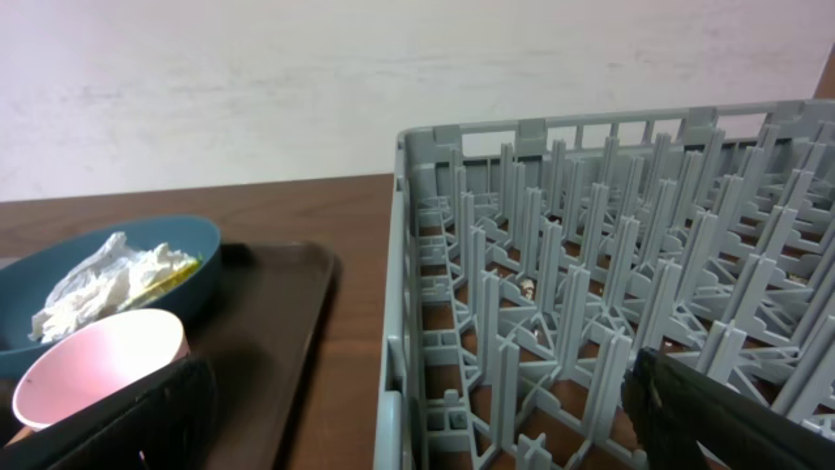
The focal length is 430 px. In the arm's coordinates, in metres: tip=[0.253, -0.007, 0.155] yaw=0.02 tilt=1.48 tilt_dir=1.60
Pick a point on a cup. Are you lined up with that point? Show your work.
Cup: at (97, 366)
Where the gripper would land if lowered vertically: below the picture
Gap right in the picture: about -0.194 m
Gap up in the picture: about 0.107 m
Picture right, in the arm's axes = (cos(yaw), sin(yaw)) = (cos(0.02), sin(0.02)) = (1.000, 0.020)
Picture up, in the arm's axes = (-sin(yaw), cos(yaw)) = (-0.020, 1.000)
Move = gap right * picture right + gap up * picture up = -0.194 * (1.000, 0.020) + 0.107 * (-0.020, 1.000) = (-0.196, 0.103) m
Target = tip + move = (0.253, -0.007) + (-0.196, 0.103) = (0.057, 0.096) m
Length of the move = sqrt((-0.196)^2 + 0.103^2) = 0.221 m
Lined up (within 0.02 m)? 0.221 >= 0.02, so no
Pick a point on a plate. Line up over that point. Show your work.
Plate: at (196, 248)
Where the gripper would land if lowered vertically: below the picture
Gap right in the picture: about -0.230 m
Gap up in the picture: about 0.290 m
Picture right, in the arm's axes = (cos(yaw), sin(yaw)) = (cos(0.02), sin(0.02)) = (1.000, 0.020)
Picture up, in the arm's axes = (-sin(yaw), cos(yaw)) = (-0.020, 1.000)
Move = gap right * picture right + gap up * picture up = -0.230 * (1.000, 0.020) + 0.290 * (-0.020, 1.000) = (-0.236, 0.285) m
Target = tip + move = (0.253, -0.007) + (-0.236, 0.285) = (0.017, 0.278) m
Length of the move = sqrt((-0.236)^2 + 0.285^2) = 0.370 m
Lined up before the move (within 0.02 m)? 0.370 >= 0.02, so no
